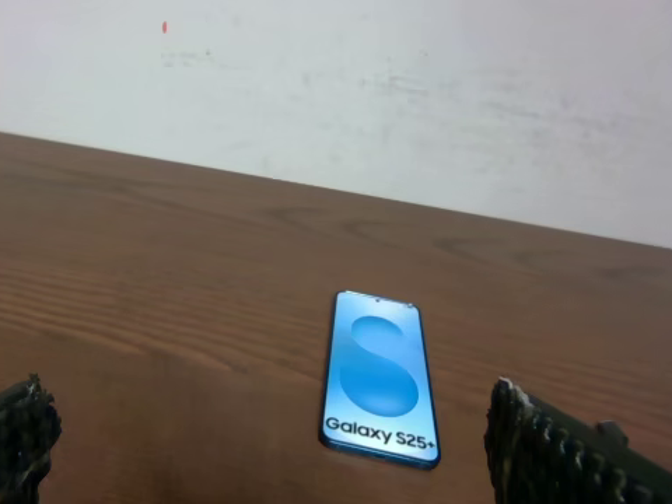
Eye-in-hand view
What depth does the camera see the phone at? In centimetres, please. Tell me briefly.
Depth: 29.5 cm.

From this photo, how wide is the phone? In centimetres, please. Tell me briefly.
Roughly 7.4 cm.

